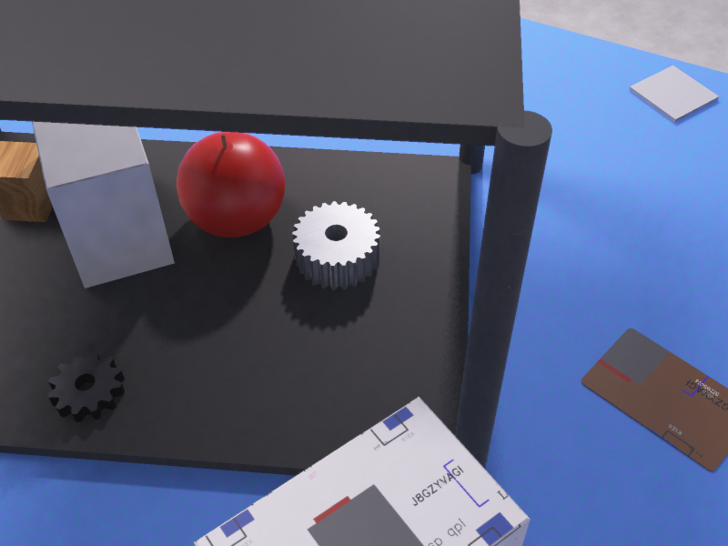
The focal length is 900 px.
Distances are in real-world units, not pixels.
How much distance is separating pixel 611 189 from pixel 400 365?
0.214 m

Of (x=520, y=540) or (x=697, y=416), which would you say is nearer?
(x=520, y=540)

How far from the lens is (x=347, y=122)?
0.291 metres

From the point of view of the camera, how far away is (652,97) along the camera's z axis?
0.681 meters

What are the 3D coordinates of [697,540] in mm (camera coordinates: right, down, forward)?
(170, 136, 458)

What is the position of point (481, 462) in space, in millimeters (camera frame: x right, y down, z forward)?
(58, 93, 440)

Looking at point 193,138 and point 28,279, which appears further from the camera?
point 193,138

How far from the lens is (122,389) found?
0.504 meters

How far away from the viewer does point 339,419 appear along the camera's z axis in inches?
19.52

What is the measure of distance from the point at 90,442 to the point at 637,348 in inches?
12.55

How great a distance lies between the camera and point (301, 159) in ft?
2.074

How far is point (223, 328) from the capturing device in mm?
537

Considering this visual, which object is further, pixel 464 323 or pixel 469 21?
pixel 464 323

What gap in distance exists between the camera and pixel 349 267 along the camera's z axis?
54.5 centimetres

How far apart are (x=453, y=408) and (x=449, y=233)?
5.23 inches

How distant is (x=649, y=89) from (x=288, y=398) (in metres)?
0.382

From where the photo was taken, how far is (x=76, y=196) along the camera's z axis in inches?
19.77

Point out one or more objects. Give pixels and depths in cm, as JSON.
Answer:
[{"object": "card", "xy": [664, 397], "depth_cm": 51.2}, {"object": "gear", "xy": [92, 397], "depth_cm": 49.6}, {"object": "box", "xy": [103, 199], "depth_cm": 51.1}]
